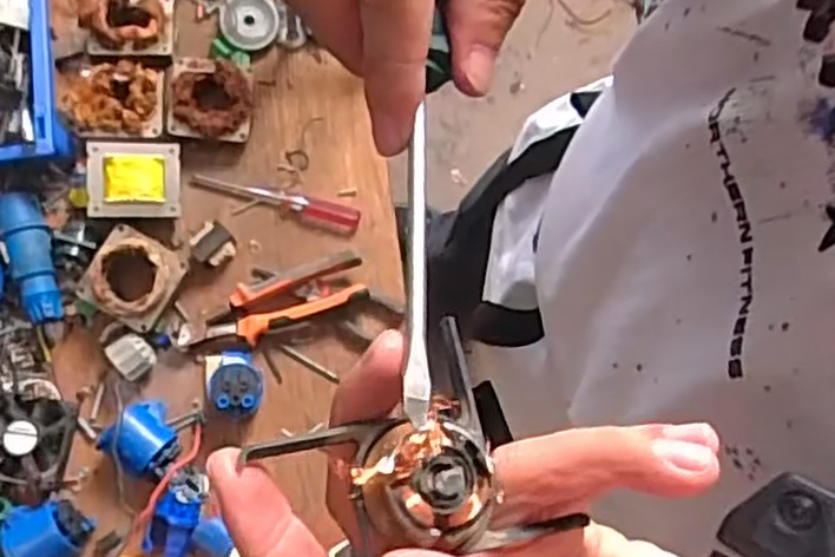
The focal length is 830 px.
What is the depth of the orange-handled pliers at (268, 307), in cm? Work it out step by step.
Edges: (177, 344), (362, 260)
True size across the line of sight ≈ 19.9 cm
Size in the image = √((362 - 177)² + (344 - 260)²) = 203 px
Distance = focal length · true size / size in the image = 830 · 19.9 / 203 = 81.4 cm
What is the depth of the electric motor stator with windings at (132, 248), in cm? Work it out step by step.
Edges: (154, 238), (109, 316)
True size across the line of sight ≈ 8.7 cm
Size in the image = √((154 - 109)² + (316 - 238)²) = 90 px
Distance = focal length · true size / size in the image = 830 · 8.7 / 90 = 80.2 cm
